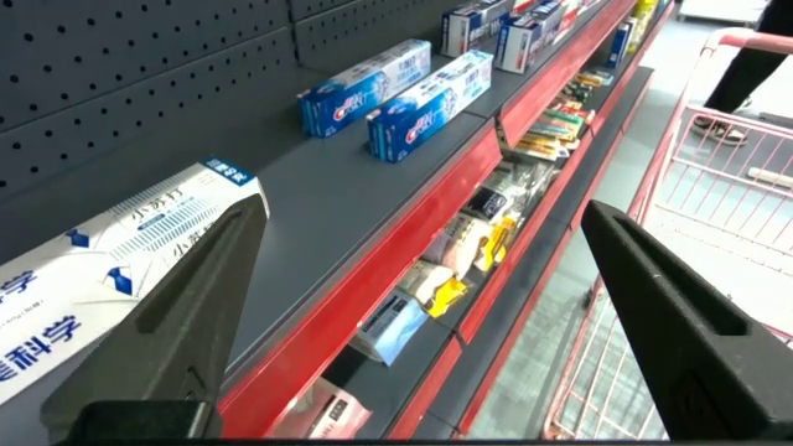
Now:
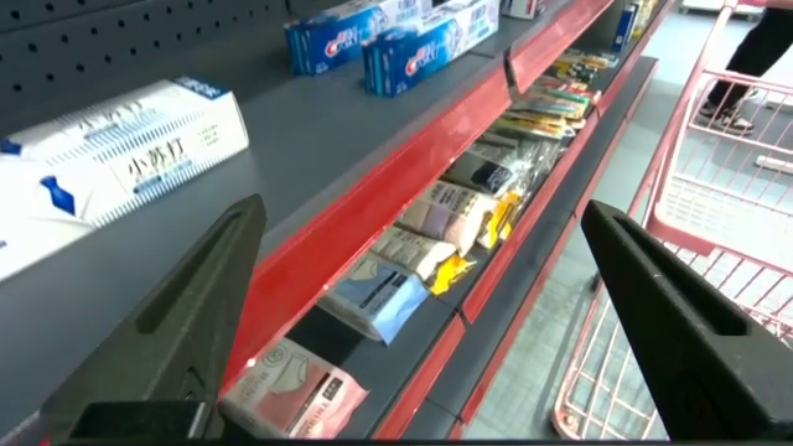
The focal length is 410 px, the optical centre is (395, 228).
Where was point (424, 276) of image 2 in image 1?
[423, 300]
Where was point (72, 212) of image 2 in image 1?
[130, 293]
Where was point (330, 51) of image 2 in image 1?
[338, 116]
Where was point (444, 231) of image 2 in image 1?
[442, 255]
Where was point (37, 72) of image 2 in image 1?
[80, 141]
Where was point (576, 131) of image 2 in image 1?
[570, 152]
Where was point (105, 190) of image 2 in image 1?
[156, 272]
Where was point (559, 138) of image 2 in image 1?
[553, 159]
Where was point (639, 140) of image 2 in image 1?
[634, 154]
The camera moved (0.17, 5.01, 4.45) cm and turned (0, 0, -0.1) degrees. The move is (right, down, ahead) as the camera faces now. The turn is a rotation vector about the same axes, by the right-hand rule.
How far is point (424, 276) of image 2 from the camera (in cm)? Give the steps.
In image 1: (423, 300)
Lens distortion: small
With the camera's turn undone = (423, 300) rotated by (0, 0, 0.1) degrees = (423, 300)
Shift in y = 300 − 276 = 24 px
Pixels from centre = 300 − 228 = 72 px
Depth = (focal length × move down − pixels from centre × move ahead) / shift = (410 × 5.01 − 72 × 4.45) / 24 = (2054.1 − 320.4) / 24 = 1733.7 / 24 = 72.2 cm
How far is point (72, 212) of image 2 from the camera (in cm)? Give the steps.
In image 1: (130, 293)
Lens distortion: small
With the camera's turn undone = (130, 293) rotated by (0, 0, 0.1) degrees = (130, 293)
Shift in y = 293 − 212 = 81 px
Pixels from centre = 293 − 228 = 65 px
Depth = (focal length × move down − pixels from centre × move ahead) / shift = (410 × 5.01 − 65 × 4.45) / 81 = (2054.1 − 289.25) / 81 = 1764.85 / 81 = 21.8 cm
